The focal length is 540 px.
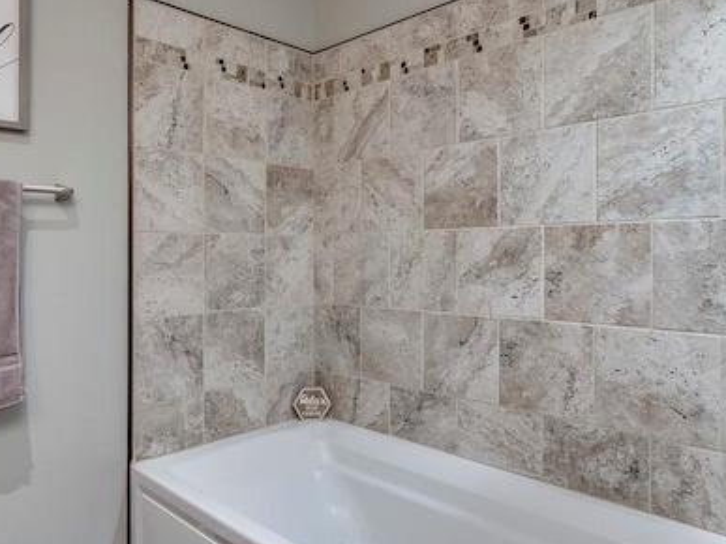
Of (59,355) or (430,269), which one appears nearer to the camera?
(59,355)

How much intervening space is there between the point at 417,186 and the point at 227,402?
1142 mm

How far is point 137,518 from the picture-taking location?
1843mm

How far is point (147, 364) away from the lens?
73.9 inches

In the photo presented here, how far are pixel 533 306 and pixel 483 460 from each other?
1.90ft

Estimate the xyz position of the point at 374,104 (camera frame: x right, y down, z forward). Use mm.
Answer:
(37, -697, 2245)

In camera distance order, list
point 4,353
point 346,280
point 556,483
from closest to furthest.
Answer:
point 4,353
point 556,483
point 346,280

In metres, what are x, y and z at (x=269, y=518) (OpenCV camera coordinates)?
(-0.36, 0.92, 1.98)

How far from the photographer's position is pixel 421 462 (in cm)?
201

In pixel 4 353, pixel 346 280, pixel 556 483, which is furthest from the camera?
pixel 346 280

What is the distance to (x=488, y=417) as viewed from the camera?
6.31 ft

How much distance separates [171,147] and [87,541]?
1419mm

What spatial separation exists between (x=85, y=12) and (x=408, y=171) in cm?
127

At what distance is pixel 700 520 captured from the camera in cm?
154

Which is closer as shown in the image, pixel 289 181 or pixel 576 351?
pixel 576 351

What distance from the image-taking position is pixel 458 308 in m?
1.99

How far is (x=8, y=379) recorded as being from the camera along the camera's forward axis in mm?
1477

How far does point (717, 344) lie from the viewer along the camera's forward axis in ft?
4.94

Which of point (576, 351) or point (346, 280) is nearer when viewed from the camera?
point (576, 351)

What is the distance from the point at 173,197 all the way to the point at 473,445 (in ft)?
4.64

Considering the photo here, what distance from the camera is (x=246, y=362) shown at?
86.3 inches

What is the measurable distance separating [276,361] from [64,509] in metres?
0.96

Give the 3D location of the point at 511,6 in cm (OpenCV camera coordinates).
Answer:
(49, -89, 186)
